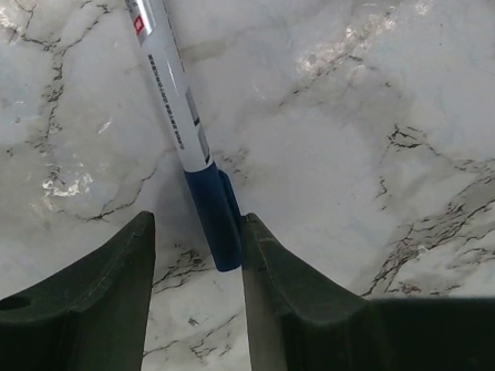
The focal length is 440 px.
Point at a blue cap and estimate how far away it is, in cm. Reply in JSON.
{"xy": [209, 184], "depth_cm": 14.4}
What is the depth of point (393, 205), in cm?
16.3
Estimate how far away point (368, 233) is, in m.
0.168
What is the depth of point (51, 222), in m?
0.156
